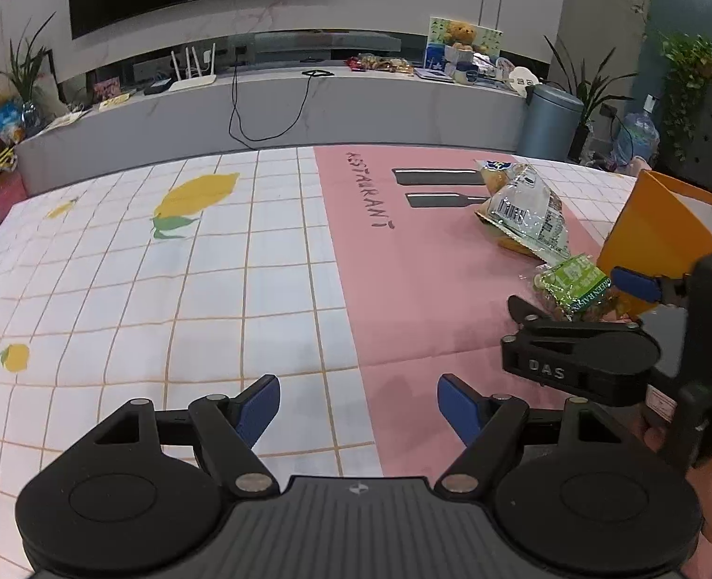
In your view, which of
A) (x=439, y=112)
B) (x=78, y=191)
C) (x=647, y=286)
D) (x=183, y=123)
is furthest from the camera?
(x=439, y=112)

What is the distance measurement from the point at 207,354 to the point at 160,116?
1302mm

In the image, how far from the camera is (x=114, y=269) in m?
0.24

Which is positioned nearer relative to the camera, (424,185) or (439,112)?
(424,185)

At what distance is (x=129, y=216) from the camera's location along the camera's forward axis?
29.5 cm

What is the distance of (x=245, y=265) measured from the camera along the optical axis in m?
0.25

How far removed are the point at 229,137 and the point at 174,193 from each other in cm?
105.8

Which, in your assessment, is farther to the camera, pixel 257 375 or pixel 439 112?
pixel 439 112

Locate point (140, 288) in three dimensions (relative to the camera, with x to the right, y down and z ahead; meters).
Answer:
(-0.165, -0.002, 0.232)

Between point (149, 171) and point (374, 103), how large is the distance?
108.6 centimetres

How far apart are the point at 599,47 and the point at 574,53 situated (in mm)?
212

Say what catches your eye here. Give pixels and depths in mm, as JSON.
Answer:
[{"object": "grey bin", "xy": [550, 122], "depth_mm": 1174}, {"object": "teddy bear", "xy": [459, 32], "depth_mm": 1192}, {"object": "long grey media console", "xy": [356, 106], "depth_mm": 1220}, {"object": "white router", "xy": [191, 81], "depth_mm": 1104}]

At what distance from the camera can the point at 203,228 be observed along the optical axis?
28.2 centimetres

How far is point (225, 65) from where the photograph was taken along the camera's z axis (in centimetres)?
117.5

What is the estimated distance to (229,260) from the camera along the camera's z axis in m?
0.26

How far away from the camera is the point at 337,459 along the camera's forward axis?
15.9 centimetres

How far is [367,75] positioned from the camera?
1.16 meters

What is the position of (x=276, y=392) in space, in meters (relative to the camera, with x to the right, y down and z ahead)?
(-0.030, 0.039, 0.126)
